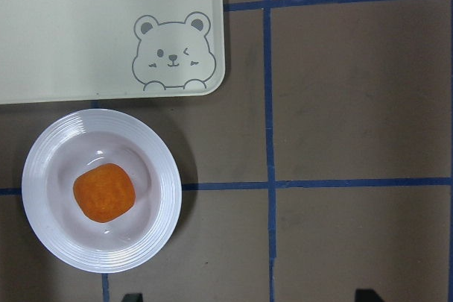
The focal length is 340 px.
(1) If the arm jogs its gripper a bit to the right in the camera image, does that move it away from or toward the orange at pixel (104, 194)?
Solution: away from
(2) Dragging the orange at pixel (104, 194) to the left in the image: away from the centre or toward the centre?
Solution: away from the centre
